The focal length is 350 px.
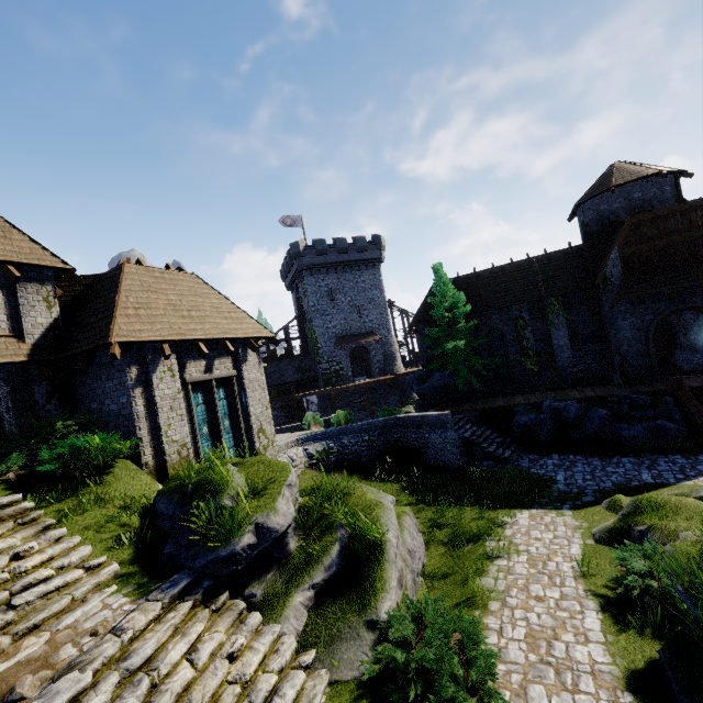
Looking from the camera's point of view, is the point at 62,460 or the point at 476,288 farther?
the point at 476,288

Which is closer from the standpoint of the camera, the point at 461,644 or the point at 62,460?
the point at 461,644

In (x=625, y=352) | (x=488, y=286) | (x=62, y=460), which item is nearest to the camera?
(x=62, y=460)

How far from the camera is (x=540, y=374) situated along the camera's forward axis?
24.1 m

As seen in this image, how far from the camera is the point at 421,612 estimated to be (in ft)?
21.1

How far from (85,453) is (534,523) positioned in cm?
1286

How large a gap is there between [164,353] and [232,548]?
22.2ft

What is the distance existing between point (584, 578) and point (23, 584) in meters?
11.2

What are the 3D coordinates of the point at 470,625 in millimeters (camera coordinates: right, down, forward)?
(2138, 4916, 6305)

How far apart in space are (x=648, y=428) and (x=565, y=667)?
1352 cm

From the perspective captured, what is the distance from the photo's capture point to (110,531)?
26.0 ft

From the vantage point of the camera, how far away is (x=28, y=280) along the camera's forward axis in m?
11.0

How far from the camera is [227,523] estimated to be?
721 centimetres

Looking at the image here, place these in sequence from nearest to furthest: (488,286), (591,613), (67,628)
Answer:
(67,628) → (591,613) → (488,286)

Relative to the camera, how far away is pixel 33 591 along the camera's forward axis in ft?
19.5

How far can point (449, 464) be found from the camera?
57.0 ft

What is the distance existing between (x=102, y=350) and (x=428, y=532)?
12.1m

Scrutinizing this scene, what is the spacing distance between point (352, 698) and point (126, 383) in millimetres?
9449

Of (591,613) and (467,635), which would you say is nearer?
(467,635)

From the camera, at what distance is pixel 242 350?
1448 centimetres

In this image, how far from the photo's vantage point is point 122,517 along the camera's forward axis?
843 cm

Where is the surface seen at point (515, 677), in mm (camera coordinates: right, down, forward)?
(2719, 5393, 5820)

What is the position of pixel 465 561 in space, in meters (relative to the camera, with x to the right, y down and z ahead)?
(3.15, 5.82, 9.73)
